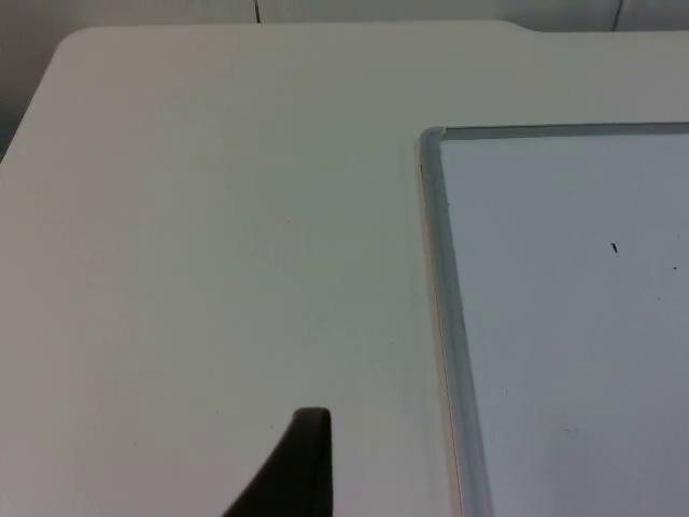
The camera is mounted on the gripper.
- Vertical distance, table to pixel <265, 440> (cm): 0.0
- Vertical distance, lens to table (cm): 37.8
